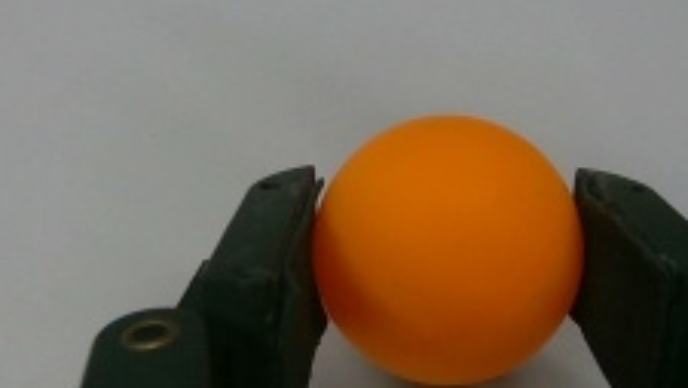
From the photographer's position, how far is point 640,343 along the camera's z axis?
0.073m

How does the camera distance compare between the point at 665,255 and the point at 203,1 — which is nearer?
the point at 665,255

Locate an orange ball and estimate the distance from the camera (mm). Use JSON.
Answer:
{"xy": [447, 245], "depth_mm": 76}

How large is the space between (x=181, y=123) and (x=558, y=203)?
3.78 inches

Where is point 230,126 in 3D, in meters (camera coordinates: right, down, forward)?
(-0.025, -0.015, 0.152)

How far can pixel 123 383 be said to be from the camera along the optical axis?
62 millimetres

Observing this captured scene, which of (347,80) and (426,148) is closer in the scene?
(426,148)

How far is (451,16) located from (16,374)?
0.405 ft

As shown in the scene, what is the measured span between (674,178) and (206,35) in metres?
0.115

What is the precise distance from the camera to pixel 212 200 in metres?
0.143

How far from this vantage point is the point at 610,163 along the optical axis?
145 millimetres

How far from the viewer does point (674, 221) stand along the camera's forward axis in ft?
0.260

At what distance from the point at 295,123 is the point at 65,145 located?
0.051m

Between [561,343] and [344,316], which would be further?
[561,343]

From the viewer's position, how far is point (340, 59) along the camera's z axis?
16.0cm

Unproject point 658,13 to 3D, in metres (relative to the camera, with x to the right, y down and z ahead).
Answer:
(0.081, -0.047, 0.165)

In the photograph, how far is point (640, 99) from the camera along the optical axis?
0.153 m

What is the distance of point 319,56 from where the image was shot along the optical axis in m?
0.161
